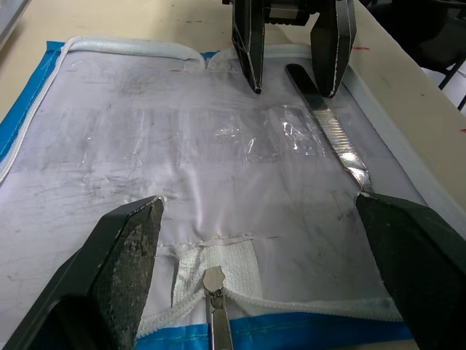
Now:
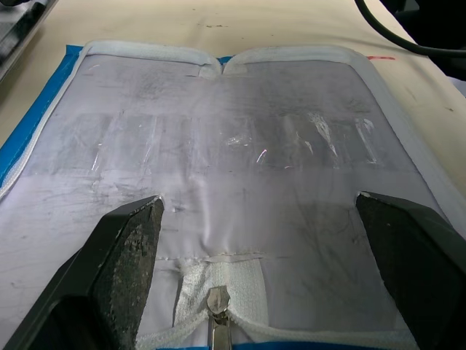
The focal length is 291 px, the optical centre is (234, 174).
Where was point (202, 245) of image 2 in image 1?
[196, 231]
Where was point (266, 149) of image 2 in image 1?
[253, 139]
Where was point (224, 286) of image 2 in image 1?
[219, 267]
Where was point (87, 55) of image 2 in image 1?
[68, 51]
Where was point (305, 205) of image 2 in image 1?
[291, 187]
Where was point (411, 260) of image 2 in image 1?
on the gripper
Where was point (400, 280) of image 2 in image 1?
on the gripper
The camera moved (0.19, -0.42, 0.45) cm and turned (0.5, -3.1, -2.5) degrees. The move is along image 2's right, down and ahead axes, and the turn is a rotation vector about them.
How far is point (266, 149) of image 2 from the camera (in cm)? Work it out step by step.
In image 1: (253, 139)
Lens distortion: small
With the camera's turn undone = (253, 139) rotated by (-0.5, 3.1, 2.5) degrees = (270, 143)
Parallax in y = 143 - 149 = -6 px, too small to triangulate
Depth by eye ≈ 11.8 cm
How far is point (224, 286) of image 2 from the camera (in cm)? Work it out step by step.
In image 1: (219, 267)
Lens distortion: small
With the camera's turn undone = (219, 267) rotated by (-0.5, 3.1, 2.5) degrees = (231, 269)
Parallax in y = 269 - 286 = -17 px
Pixels from centre = 269 - 174 = 95 px
Depth = (focal length · move down - pixels from centre · move ahead) / parallax = (291 · (-0.42) - 95 · 0.45) / (-17) = (-122.22 - 42.75) / (-17) = -164.97 / (-17) = 9.7 cm
